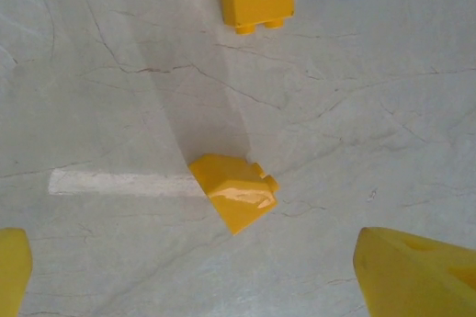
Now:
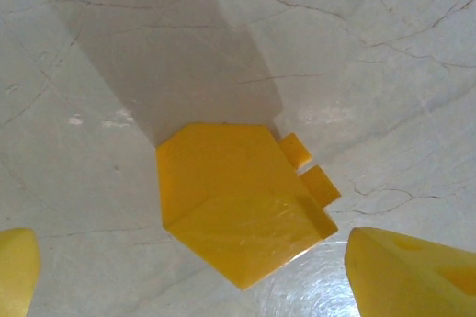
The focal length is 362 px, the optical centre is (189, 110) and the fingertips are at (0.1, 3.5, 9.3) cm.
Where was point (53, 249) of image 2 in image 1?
[118, 225]
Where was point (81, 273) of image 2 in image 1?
[128, 243]
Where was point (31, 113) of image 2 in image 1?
[132, 141]
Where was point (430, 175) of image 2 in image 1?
[319, 194]
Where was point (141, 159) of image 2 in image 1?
[179, 171]
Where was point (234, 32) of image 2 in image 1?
[233, 111]
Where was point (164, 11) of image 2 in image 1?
[204, 98]
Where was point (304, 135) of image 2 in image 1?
[261, 164]
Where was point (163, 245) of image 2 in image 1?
[178, 227]
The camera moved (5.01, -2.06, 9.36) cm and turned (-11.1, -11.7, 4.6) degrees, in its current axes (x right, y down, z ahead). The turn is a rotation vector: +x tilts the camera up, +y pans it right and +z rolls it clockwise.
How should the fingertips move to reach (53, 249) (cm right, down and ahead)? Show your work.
Match in image 1: (118, 225)
Lens distortion: small
With the camera's turn undone = (118, 225) rotated by (11.1, 11.7, -4.6) degrees = (200, 152)
Parallax in x = 200 - 53 = 147 px
Pixels from centre = 200 - 189 = 11 px
Depth = (focal length * move right - pixels from centre * move ahead) / parallax = (362 * 5.01 - 11 * 9.36) / 147 = (1813.62 - 102.96) / 147 = 1710.66 / 147 = 11.6 cm
Right of the camera = (x - centre x) * depth / focal length = (53 - 189) * 11.6 / 362 = -4.4 cm
Down from the camera = (y - centre y) * depth / focal length = (249 - 110) * 11.6 / 362 = 4.5 cm
Offset = (right, down, depth) - fingertips = (-4.4, 4.5, 11.6) - (0.1, 3.5, 9.3) = (-4.5, 1.0, 2.3) cm
Is that point where the fingertips would close? no
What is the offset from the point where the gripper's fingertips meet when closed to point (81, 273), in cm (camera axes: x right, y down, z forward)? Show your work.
Match in image 1: (128, 243)
Lens distortion: small
With the camera's turn undone = (128, 243) rotated by (11.1, 11.7, -4.6) degrees = (211, 168)
Parallax in x = 211 - 81 = 130 px
Pixels from centre = 211 - 189 = 22 px
Depth = (focal length * move right - pixels from centre * move ahead) / parallax = (362 * 5.01 - 22 * 9.36) / 130 = (1813.62 - 205.92) / 130 = 1607.7 / 130 = 12.4 cm
Right of the camera = (x - centre x) * depth / focal length = (81 - 189) * 12.4 / 362 = -3.7 cm
Down from the camera = (y - centre y) * depth / focal length = (273 - 110) * 12.4 / 362 = 5.6 cm
Offset = (right, down, depth) - fingertips = (-3.7, 5.6, 12.4) - (0.1, 3.5, 9.3) = (-3.8, 2.1, 3.1) cm
Is that point where the fingertips would close? no
